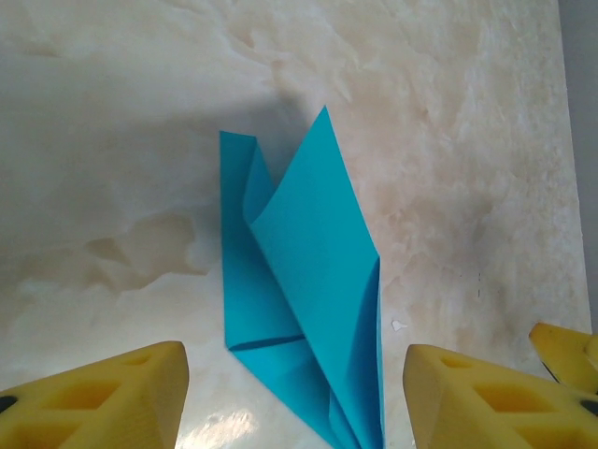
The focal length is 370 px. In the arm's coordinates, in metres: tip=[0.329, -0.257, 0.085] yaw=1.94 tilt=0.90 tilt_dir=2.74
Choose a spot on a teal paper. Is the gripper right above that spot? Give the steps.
Teal paper: at (285, 229)
Spot straight below the gripper: (181, 331)
Gap right in the picture ≈ 0.016 m
Gap up in the picture ≈ 0.039 m
Picture right, in the arm's axes = (cos(yaw), sin(yaw)) = (cos(1.94), sin(1.94)) = (-0.361, 0.933)
Picture up, in the arm's axes = (-sin(yaw), cos(yaw)) = (-0.933, -0.361)
Move = gap right · picture right + gap up · picture up = 0.016 · (-0.361, 0.933) + 0.039 · (-0.933, -0.361) = (-0.042, 0.001) m
Target = tip + move = (0.329, -0.257) + (-0.042, 0.001) = (0.287, -0.256) m
Distance to move = √((-0.042)² + 0.001²) = 0.042 m
Lined up (within 0.02 m)? 0.042 ≥ 0.02, so no
